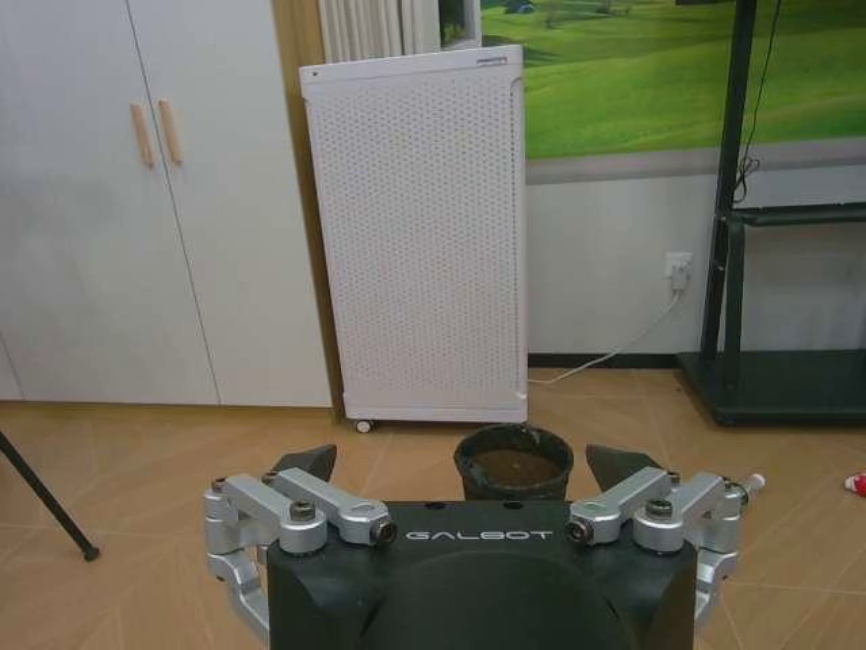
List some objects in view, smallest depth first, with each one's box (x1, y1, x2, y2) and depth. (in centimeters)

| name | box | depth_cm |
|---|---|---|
| black bucket | [455, 424, 574, 501] | 117.1 |
| black metal stand | [0, 432, 100, 562] | 121.5 |
| white air purifier | [300, 46, 528, 431] | 135.7 |
| black metal stand | [678, 0, 866, 424] | 160.7 |
| white cabinet | [0, 0, 329, 405] | 161.2 |
| white curtain | [318, 0, 440, 62] | 161.4 |
| green landscape picture | [482, 0, 866, 157] | 167.6 |
| white power plug | [670, 260, 691, 292] | 182.1 |

